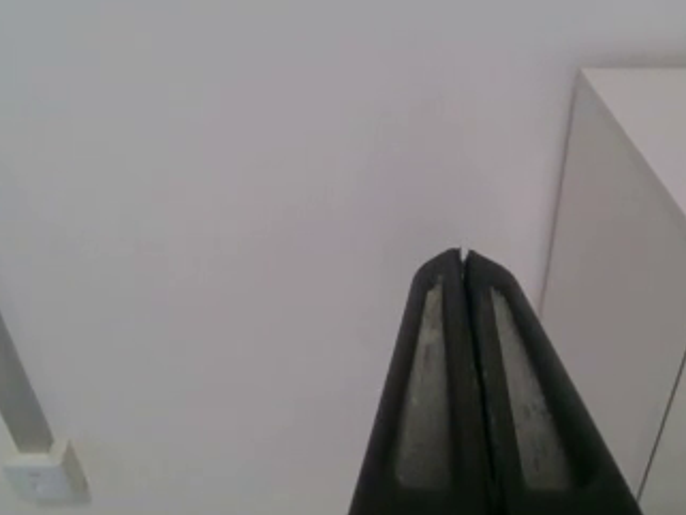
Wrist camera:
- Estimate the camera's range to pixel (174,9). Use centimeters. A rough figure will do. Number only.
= 54
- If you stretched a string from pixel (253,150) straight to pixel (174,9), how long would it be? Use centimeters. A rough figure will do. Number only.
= 12
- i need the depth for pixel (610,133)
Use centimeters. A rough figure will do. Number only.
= 47
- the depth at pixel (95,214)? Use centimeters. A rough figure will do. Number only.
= 64
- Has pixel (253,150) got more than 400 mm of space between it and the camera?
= Yes
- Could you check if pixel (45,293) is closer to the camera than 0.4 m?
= No
